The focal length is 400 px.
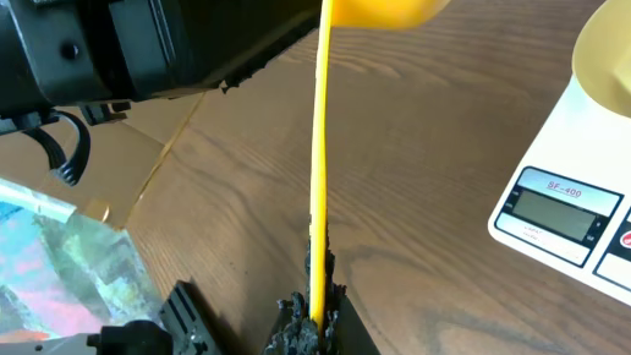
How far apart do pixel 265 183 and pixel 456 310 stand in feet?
1.07

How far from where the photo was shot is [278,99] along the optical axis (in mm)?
650

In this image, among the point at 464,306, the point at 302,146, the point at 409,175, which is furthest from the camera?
the point at 302,146

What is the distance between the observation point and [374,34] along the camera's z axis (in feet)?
1.82

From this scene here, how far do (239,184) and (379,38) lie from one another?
0.29m

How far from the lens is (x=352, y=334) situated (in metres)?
0.07

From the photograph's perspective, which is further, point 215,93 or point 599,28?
point 215,93

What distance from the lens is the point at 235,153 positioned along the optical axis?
2.181 ft

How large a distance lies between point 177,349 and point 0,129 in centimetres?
44.4

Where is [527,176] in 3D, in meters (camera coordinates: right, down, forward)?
(0.163, 0.000, 0.309)

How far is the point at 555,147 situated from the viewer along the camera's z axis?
304 mm

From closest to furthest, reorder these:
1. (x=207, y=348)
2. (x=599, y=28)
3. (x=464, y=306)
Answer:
(x=599, y=28) < (x=464, y=306) < (x=207, y=348)

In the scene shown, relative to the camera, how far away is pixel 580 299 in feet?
0.89

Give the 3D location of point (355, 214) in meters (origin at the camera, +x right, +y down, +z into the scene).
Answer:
(0.043, 0.041, 0.435)

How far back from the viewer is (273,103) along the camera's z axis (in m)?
0.65

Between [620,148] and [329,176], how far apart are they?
288 millimetres

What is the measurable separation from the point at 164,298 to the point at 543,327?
0.53 meters

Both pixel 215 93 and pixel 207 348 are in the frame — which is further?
pixel 215 93

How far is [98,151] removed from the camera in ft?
2.59

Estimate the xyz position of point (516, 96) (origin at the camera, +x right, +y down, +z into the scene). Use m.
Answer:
(0.185, -0.075, 0.371)

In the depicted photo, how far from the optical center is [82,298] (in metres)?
0.86

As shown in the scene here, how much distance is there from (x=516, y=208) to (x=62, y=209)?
0.80 meters

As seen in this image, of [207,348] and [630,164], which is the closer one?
[630,164]
